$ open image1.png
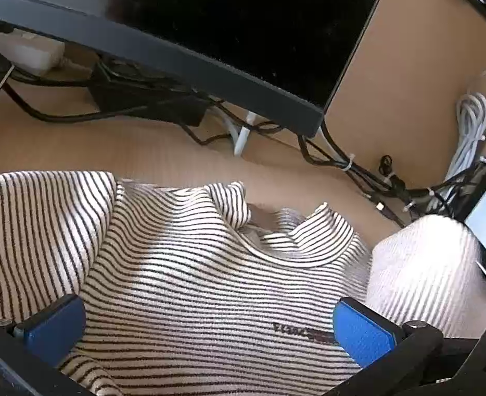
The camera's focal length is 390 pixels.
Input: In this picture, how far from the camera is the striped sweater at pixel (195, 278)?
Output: 19.6cm.
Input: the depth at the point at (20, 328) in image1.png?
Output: 8.3cm.
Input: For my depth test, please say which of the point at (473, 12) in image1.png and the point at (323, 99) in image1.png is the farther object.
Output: The point at (473, 12) in image1.png.
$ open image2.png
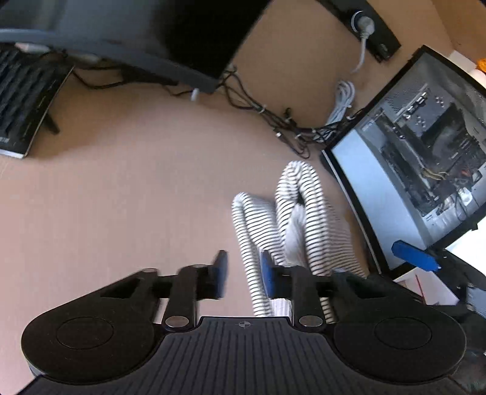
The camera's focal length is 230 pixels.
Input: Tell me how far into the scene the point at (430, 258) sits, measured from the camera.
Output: 16.4cm.
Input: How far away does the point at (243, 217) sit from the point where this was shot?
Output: 24.8cm.
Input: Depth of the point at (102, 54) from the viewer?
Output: 16.8cm.
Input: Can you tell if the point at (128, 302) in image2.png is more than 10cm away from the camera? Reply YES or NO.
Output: NO.
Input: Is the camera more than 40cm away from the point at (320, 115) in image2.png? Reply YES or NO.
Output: YES.
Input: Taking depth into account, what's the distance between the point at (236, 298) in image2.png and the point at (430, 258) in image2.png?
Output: 20.3cm.
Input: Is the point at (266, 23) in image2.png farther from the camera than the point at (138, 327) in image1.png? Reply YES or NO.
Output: YES.
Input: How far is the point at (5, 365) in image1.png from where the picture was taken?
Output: 6.3cm.
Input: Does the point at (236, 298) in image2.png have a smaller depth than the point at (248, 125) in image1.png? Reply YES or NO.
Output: YES.
